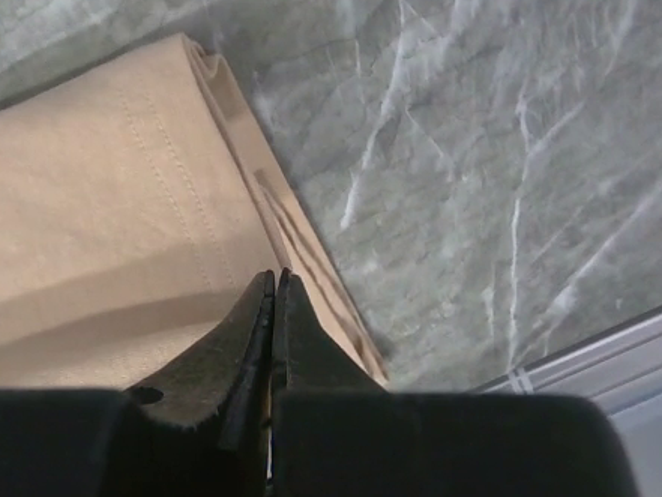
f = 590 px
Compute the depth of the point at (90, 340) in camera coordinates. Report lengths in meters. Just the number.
0.235

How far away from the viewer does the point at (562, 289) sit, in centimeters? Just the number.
30.2

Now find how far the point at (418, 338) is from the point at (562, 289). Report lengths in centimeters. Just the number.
7.6

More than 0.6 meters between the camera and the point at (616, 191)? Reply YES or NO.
NO

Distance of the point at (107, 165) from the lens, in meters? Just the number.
0.198

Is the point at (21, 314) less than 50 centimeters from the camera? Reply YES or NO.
YES

